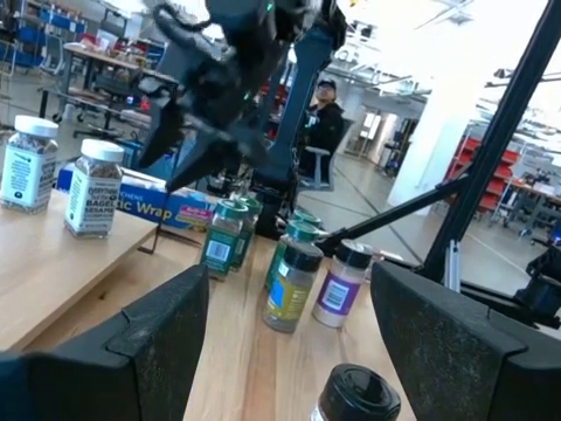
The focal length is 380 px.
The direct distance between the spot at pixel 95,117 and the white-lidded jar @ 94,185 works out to 4.5 meters.
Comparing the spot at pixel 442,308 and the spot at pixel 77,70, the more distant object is the spot at pixel 77,70.
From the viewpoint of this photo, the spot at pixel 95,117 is 4.3 meters away.
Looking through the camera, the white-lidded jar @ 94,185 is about 0.4 meters away.
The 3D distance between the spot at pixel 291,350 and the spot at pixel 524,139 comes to 5.2 meters.
